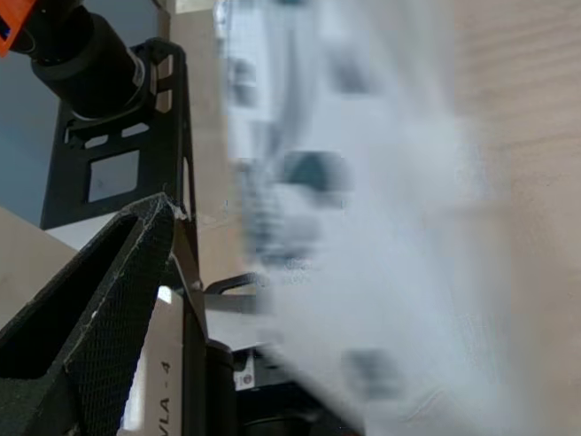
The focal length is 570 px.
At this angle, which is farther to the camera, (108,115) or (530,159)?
(108,115)

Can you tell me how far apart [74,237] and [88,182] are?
0.245 ft

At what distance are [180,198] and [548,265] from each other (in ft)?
1.289

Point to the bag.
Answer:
(360, 209)

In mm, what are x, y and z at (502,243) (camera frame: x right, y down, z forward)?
(87, 10, 225)

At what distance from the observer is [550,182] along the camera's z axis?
0.757ft

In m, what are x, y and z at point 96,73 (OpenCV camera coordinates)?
(-0.187, -0.139, 0.578)

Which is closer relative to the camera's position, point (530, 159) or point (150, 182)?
point (530, 159)

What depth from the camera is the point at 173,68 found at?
0.643 meters

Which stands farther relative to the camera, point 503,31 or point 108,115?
point 108,115

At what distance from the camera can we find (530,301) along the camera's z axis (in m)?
0.207

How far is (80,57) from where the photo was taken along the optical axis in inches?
22.32

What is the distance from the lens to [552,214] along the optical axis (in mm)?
223

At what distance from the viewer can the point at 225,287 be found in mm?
959

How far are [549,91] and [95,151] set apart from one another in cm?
49.0

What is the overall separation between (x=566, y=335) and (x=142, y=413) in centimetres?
31.5

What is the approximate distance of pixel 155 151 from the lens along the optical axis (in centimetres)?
59.1

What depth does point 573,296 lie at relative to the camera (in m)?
0.202
